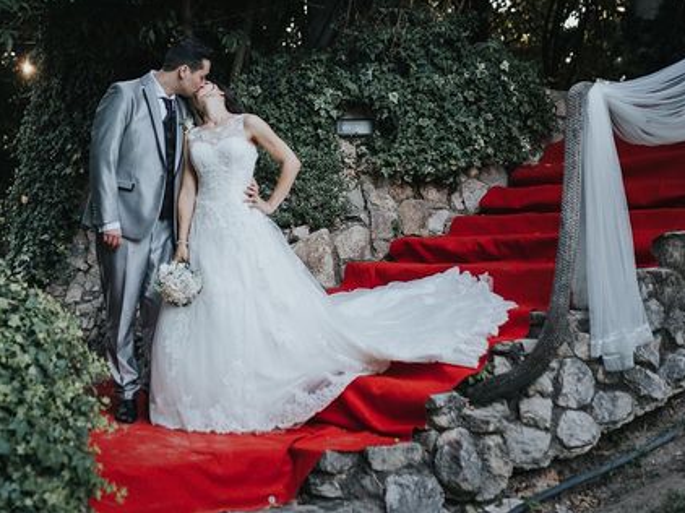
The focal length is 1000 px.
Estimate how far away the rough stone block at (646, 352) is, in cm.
501.6
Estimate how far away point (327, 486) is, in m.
4.363
